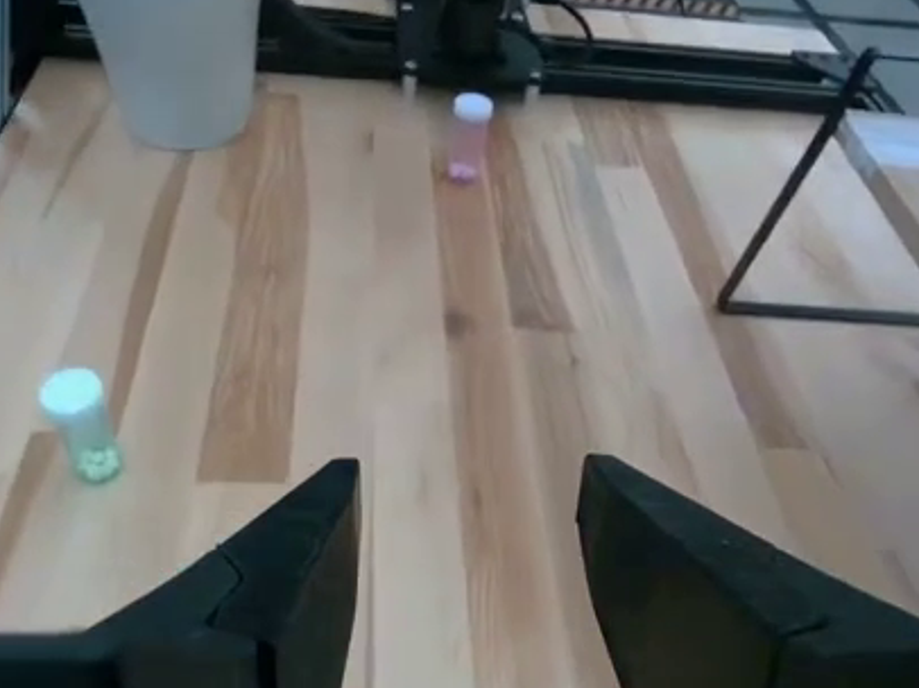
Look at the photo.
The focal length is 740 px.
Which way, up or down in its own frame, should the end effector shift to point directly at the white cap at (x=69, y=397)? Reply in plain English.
The gripper should go down.

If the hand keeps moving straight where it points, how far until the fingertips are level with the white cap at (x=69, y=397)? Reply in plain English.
Something like 19.7 cm.

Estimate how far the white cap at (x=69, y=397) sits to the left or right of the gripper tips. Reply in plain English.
About 15.6 cm left.

